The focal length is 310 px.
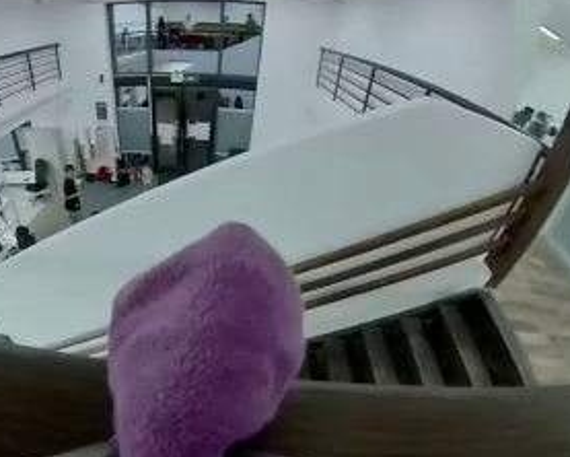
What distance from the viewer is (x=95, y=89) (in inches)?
240.13

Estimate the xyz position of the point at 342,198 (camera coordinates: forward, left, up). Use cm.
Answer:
(176.6, -30.9, 16.1)

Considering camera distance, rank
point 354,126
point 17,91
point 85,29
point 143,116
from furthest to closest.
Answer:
point 143,116 → point 85,29 → point 17,91 → point 354,126

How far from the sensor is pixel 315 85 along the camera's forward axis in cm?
684.5

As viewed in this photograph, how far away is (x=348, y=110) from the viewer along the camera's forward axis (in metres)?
5.09

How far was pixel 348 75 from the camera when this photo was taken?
5159 millimetres

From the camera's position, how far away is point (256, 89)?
7.04 m

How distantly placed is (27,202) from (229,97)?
5559mm

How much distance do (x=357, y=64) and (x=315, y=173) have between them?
4.02 metres

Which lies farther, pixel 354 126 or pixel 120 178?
pixel 120 178

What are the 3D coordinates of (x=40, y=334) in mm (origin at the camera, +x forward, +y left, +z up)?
(2191, 2265, -956)

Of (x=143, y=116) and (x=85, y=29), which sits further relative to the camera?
(x=143, y=116)

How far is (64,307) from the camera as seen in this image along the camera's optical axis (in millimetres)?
2032

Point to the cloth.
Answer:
(200, 353)

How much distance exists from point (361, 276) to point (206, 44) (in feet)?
21.24

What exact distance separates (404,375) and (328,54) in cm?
615.6

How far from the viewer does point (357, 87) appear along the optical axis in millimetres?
4786

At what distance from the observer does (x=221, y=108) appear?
7.16 m
